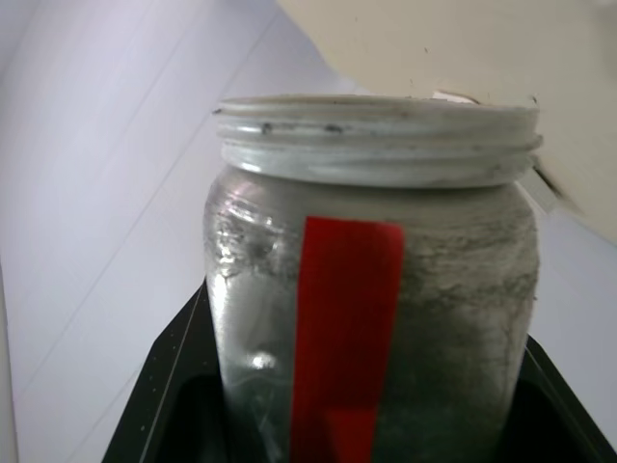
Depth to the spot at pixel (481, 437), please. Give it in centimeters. 6.1
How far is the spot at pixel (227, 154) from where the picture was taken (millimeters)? 63
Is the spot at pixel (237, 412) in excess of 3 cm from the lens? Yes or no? yes
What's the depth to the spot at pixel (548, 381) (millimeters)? 61
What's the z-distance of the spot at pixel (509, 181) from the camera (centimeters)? 6.4
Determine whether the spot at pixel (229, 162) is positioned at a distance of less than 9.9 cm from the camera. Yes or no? yes
